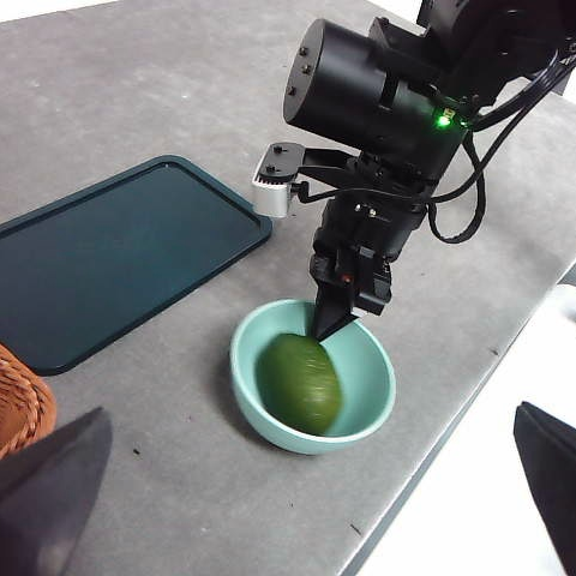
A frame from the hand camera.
Determine whether the light teal bowl at x=360, y=360 or the dark teal tray at x=59, y=281 is closer to the gripper's fingertip. -> light teal bowl
For the avocado at x=299, y=387, what's the left/right correction for the gripper? Use centimeters. Number only. Count left as positive. -> 1.2
Would moving the gripper 57 cm in its pointing direction leave it still before the avocado at x=299, y=387? Return a boolean. -> False
